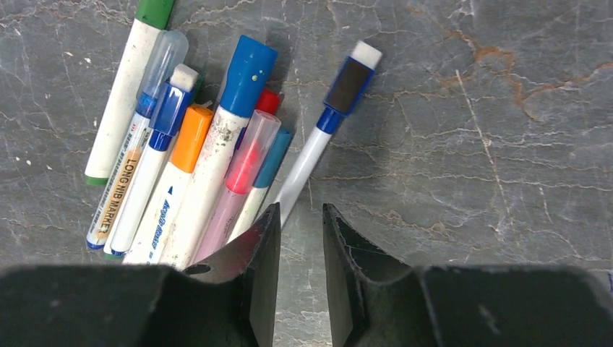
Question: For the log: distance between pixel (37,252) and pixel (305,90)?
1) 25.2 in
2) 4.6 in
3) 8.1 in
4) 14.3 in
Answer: 3)

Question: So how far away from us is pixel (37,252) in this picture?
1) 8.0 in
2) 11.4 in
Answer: 1)

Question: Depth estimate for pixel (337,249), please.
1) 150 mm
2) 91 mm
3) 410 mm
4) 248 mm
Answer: 2)

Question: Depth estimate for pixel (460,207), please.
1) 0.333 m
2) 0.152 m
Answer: 2)

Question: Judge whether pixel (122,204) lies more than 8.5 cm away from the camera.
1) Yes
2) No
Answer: 1)

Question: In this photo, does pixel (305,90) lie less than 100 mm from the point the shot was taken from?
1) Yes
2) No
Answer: 2)

